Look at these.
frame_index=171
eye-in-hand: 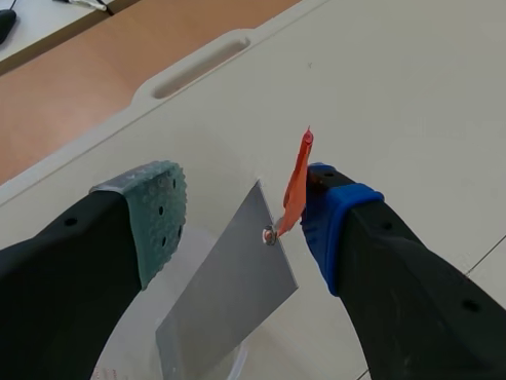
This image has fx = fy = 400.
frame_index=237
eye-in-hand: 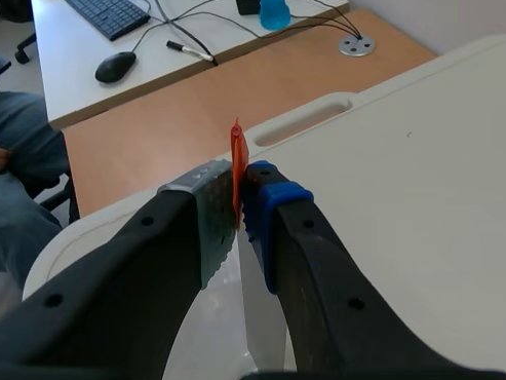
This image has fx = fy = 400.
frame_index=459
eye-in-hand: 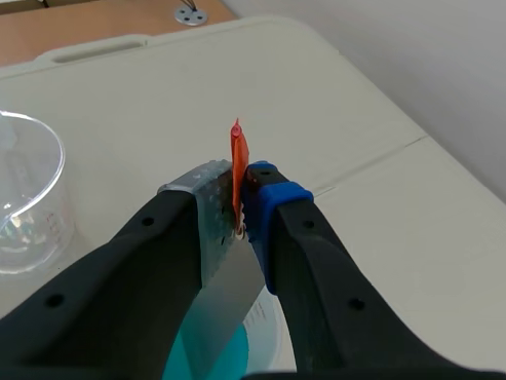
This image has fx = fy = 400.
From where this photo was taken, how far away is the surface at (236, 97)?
roughly 0.436 m

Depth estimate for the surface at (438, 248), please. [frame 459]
roughly 0.355 m

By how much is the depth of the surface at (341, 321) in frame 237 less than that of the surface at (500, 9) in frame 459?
0.380 m

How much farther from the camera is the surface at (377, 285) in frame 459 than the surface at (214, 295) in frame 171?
0.146 m

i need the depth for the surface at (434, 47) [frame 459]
roughly 0.532 m

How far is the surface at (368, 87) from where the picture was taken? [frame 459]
roughly 0.475 m

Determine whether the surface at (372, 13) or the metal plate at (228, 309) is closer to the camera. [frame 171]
the metal plate at (228, 309)

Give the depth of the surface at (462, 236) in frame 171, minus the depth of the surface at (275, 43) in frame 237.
-0.596 m

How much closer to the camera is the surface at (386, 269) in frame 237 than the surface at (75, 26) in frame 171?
0.480 m

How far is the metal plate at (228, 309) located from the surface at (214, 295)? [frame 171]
roughly 0.014 m

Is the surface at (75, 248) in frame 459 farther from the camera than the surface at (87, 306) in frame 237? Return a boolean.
true

